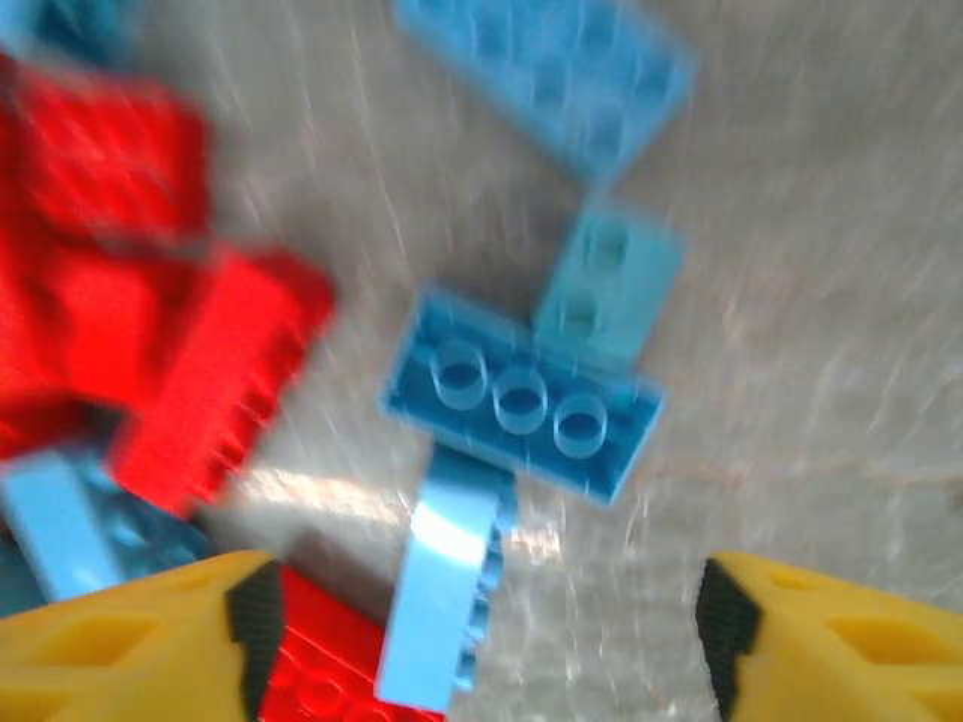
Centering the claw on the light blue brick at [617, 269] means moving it 2.9 centimetres to the right and 3.2 centimetres up.
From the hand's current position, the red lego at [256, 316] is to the left.
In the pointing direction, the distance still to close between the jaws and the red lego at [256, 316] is 5.4 centimetres.
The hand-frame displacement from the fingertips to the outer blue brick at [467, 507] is 0.5 centimetres to the left, 2.1 centimetres down and 4.1 centimetres forward.
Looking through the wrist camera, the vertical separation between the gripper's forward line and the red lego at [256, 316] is 2.3 centimetres up.
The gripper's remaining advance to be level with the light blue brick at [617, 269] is 5.8 centimetres.
